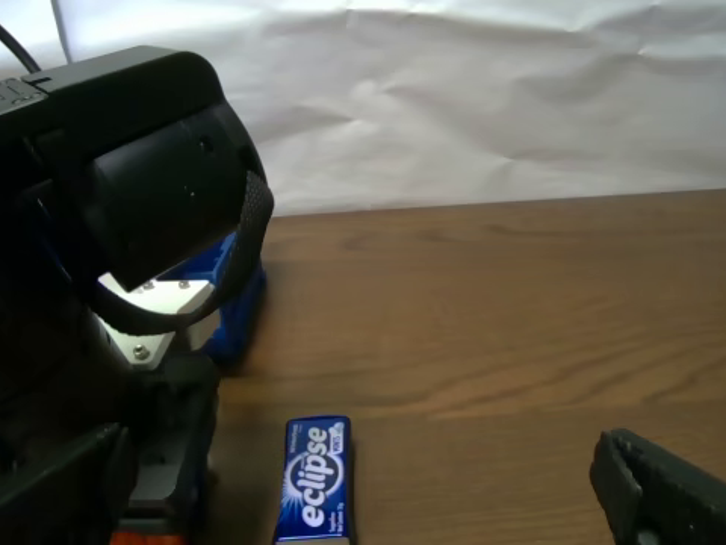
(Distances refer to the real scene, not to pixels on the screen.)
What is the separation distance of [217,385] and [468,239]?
1.233ft

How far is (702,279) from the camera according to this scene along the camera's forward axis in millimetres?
442

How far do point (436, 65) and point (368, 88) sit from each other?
0.253 ft

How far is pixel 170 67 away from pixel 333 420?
0.209 meters

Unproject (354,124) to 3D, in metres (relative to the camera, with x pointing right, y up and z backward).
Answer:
(-0.009, 0.167, -0.564)

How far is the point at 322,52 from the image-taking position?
0.524 meters

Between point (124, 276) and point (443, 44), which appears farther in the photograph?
point (443, 44)

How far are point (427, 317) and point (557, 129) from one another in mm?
313

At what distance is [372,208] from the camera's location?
0.619 metres

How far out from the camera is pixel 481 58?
0.534m

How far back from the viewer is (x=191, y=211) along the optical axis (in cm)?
15.4

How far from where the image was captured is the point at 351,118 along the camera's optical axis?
22.09 inches

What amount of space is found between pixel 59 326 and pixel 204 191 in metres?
0.062

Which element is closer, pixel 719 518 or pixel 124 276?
pixel 719 518

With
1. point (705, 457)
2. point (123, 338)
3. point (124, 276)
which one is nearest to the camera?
point (124, 276)

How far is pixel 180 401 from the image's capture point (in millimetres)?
201

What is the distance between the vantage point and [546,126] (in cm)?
57.6

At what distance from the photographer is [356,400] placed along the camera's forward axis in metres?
0.339

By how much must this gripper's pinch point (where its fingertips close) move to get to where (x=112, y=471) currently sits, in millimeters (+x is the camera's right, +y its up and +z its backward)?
(-46, -4, 11)

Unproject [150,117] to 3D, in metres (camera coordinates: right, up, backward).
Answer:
(-0.063, 0.046, -0.147)

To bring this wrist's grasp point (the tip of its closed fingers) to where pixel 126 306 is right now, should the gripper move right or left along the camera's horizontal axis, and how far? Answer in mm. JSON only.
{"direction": "left", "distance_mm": 78}

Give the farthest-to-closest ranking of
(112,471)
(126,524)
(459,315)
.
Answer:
(459,315) > (126,524) > (112,471)

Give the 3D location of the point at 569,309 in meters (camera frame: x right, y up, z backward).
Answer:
(0.174, -0.031, -0.415)

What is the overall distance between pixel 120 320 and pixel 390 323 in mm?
275

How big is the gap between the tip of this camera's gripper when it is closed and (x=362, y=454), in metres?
0.215

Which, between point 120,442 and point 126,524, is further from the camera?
point 126,524

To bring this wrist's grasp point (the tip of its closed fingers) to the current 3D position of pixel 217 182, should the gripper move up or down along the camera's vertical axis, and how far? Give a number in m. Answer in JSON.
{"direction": "up", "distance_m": 0.060}
